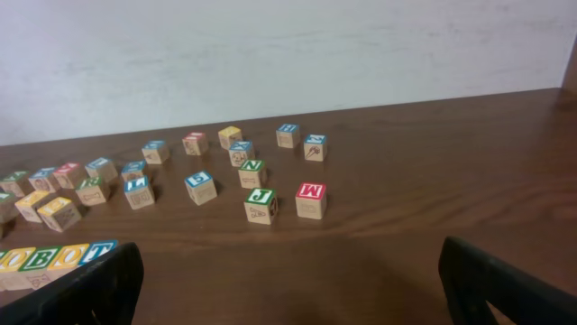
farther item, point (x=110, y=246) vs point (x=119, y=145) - point (x=119, y=145)
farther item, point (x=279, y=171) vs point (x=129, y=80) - point (x=129, y=80)
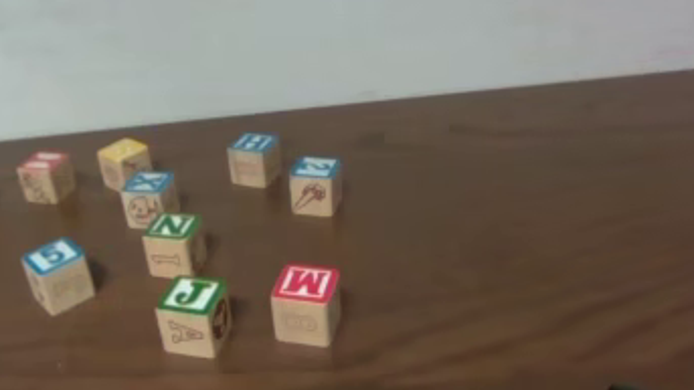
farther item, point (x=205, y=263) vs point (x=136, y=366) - point (x=205, y=263)
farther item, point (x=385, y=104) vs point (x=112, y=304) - point (x=385, y=104)
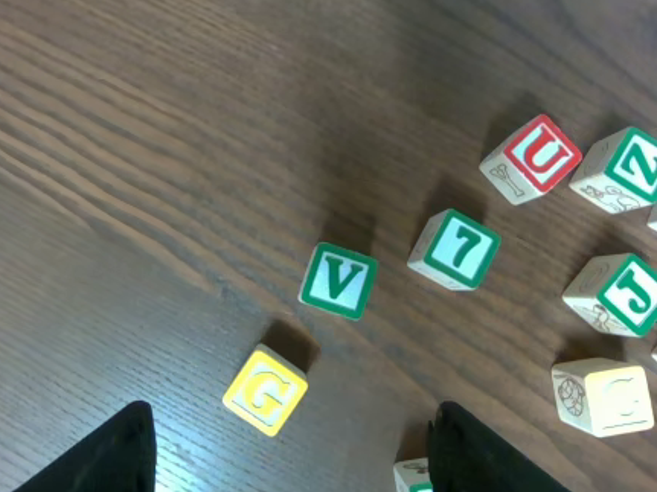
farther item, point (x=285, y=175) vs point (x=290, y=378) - point (x=285, y=175)
